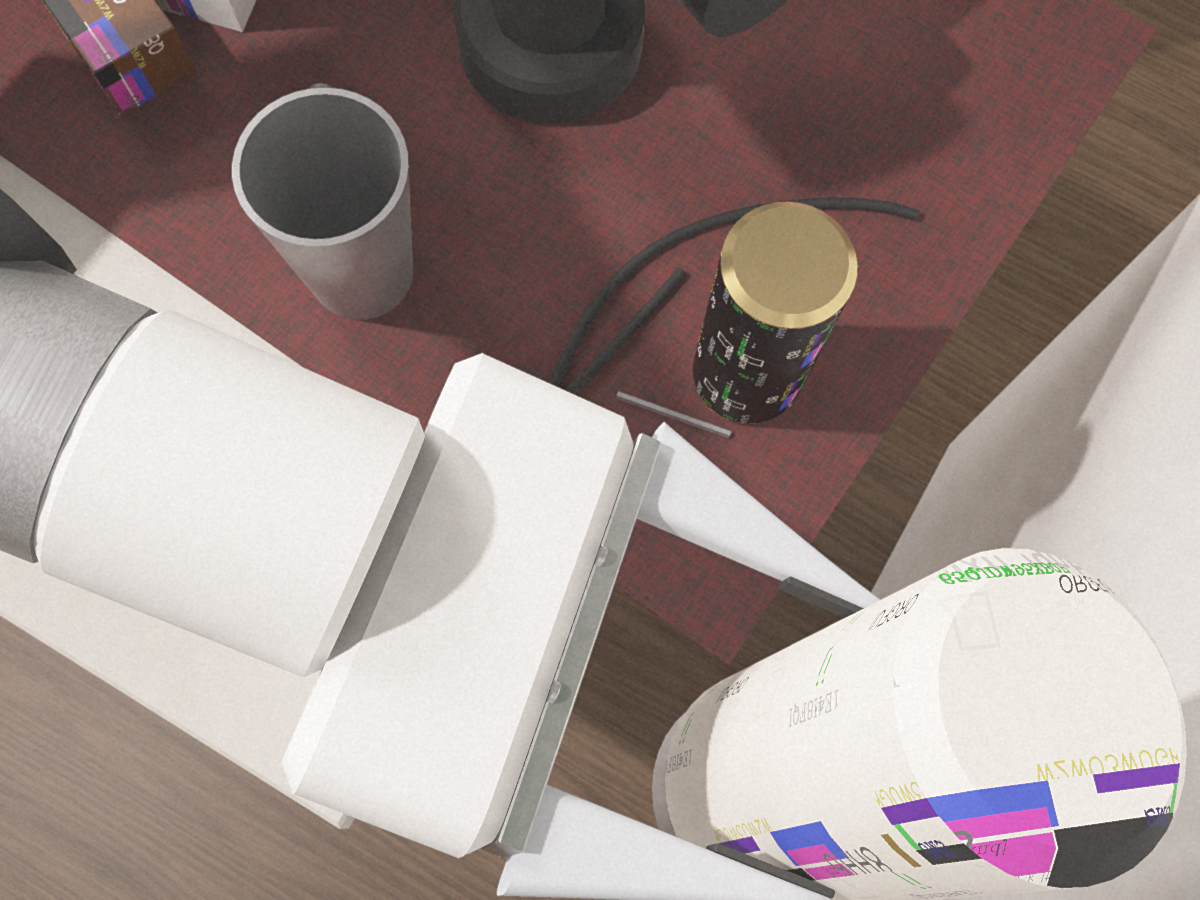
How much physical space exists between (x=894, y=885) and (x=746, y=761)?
4.5 centimetres

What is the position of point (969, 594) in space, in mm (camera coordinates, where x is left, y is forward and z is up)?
(-71, 251, -28)

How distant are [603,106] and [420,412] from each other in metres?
0.184

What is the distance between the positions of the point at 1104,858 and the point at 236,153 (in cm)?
43.1

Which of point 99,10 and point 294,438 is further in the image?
point 99,10

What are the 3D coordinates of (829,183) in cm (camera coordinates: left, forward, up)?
(-11.6, 65.9, 13.5)

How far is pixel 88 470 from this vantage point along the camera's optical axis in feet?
0.842

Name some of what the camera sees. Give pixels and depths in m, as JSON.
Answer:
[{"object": "can", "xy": [771, 309], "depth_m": 0.495}]

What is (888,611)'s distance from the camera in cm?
26.5

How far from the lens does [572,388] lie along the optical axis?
0.620 metres

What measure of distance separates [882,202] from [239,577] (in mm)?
466

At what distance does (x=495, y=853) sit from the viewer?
288mm

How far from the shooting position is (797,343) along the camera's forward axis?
1.691 ft

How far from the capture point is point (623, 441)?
12.35 inches

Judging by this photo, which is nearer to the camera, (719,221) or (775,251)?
(775,251)

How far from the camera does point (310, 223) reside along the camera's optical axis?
619 mm

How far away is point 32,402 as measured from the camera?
256 mm
